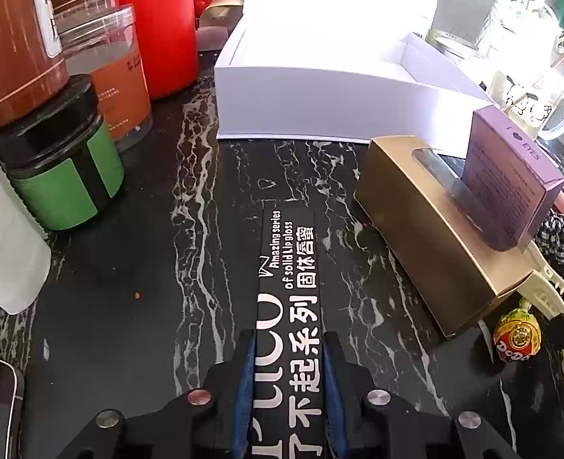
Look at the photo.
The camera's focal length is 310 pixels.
**depth of point (463, 208)
Answer in centimetres.**
12.1 centimeters.

**What's the range from the camera to point (54, 113) in centimetres?**
I'd say 11.3 centimeters.

**Range to point (133, 229) in centimetres?**
It's about 16.5 centimeters away.

**Of point (98, 74) and point (424, 254), which one is farther from the camera?**
My answer is point (98, 74).

**Give me the depth of point (389, 432). Answer in centimetres.**
I'd say 5.8 centimeters.

**How far does the camera sit from point (253, 264) in centimetres?**
Roughly 15.3 centimeters from the viewpoint.

**Please give distance of point (253, 264) from point (463, 208). Answer in centimetres.**
It's about 10.6 centimeters.

